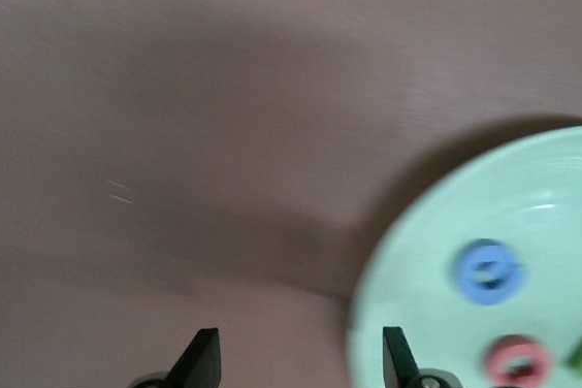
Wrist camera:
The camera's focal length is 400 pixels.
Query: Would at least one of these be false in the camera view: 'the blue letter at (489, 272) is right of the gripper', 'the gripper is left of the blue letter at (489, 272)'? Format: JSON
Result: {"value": "no"}
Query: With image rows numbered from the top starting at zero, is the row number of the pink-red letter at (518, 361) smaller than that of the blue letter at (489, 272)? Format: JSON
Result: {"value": "no"}
